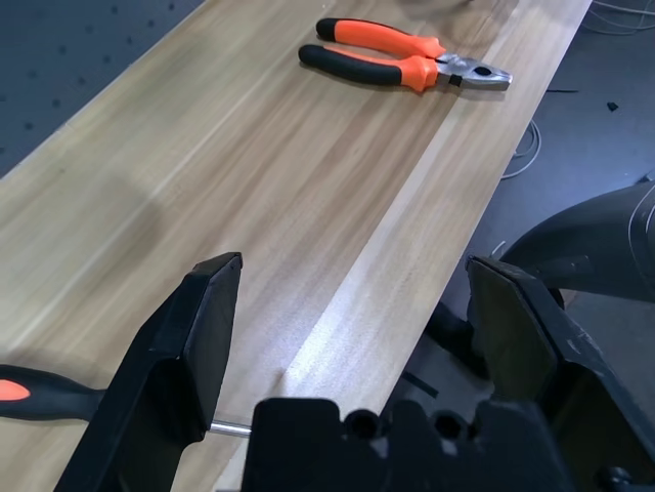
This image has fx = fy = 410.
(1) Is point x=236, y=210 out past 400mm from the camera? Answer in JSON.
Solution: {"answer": false}
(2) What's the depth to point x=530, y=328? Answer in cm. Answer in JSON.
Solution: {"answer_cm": 8.8}
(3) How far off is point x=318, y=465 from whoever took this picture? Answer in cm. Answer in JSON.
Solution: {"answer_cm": 5.4}
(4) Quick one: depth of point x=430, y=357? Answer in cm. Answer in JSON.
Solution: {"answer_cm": 76.7}
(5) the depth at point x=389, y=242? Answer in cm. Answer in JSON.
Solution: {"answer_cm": 24.4}
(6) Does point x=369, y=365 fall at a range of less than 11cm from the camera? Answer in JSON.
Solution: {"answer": false}
